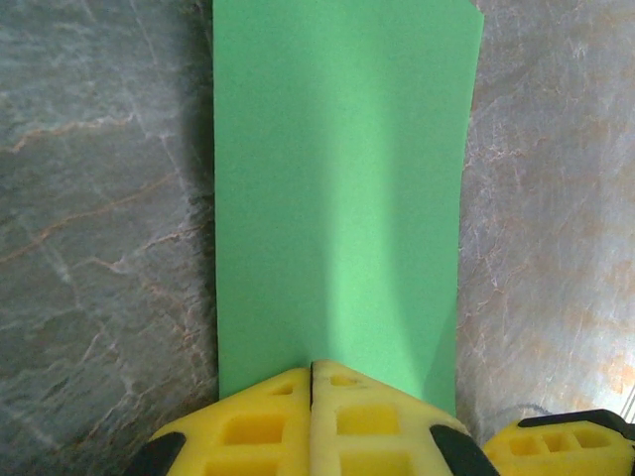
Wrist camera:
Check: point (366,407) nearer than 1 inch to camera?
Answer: no
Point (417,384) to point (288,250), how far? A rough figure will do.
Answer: around 3 inches
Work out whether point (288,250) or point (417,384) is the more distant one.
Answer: point (417,384)
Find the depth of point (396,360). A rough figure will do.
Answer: around 5 inches
